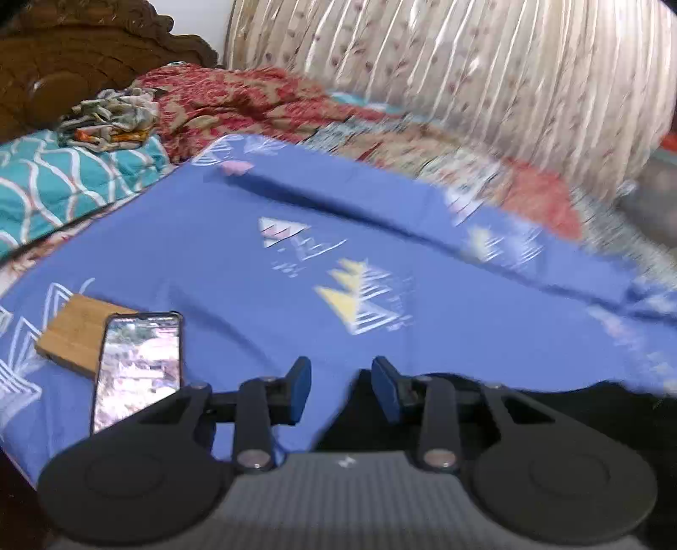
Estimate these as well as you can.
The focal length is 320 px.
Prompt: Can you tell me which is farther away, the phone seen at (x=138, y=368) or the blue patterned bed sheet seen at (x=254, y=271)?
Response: The blue patterned bed sheet.

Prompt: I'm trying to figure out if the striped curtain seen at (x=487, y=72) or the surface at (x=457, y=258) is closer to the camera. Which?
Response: The surface at (x=457, y=258).

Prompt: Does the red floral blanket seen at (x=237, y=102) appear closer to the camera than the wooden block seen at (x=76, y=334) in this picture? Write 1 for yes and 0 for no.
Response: 0

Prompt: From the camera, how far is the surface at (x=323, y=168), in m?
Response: ~0.597 m.

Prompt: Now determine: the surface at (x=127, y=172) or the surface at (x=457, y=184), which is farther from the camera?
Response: The surface at (x=457, y=184).

